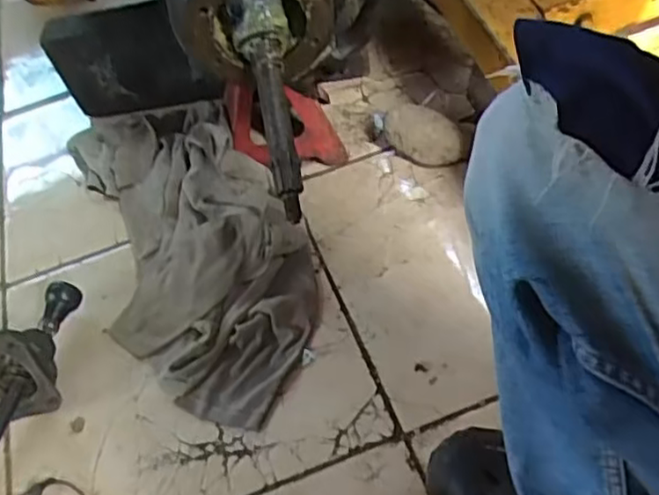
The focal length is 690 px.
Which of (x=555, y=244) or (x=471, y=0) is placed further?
(x=471, y=0)

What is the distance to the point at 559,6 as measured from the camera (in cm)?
80.8

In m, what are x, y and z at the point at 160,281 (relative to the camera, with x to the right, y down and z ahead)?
(-0.198, 0.040, 0.808)

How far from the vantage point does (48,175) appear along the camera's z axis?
3.282 ft

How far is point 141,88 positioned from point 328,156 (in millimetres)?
311

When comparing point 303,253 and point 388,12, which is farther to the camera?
point 388,12

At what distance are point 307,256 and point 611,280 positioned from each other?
1.728 ft

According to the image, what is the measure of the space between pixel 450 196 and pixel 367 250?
5.17 inches

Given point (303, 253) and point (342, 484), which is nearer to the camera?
point (342, 484)

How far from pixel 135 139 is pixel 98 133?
0.07m

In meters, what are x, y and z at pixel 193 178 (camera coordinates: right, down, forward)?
(-0.171, -0.087, 0.863)

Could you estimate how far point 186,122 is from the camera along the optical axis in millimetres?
941

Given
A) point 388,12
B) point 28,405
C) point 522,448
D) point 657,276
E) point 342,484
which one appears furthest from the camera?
point 388,12

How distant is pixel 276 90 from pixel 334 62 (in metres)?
0.10

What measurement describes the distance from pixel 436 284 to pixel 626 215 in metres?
0.48

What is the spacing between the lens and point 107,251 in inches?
34.03

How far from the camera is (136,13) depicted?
0.95m

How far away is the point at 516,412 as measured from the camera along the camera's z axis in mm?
492

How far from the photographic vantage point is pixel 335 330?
77.6 centimetres

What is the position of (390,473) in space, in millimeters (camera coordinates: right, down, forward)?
(59, 220, 672)

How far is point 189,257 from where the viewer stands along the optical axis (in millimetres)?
802

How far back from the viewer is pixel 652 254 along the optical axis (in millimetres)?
330

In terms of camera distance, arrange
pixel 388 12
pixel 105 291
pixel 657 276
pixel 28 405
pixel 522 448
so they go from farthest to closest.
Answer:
pixel 388 12, pixel 105 291, pixel 28 405, pixel 522 448, pixel 657 276
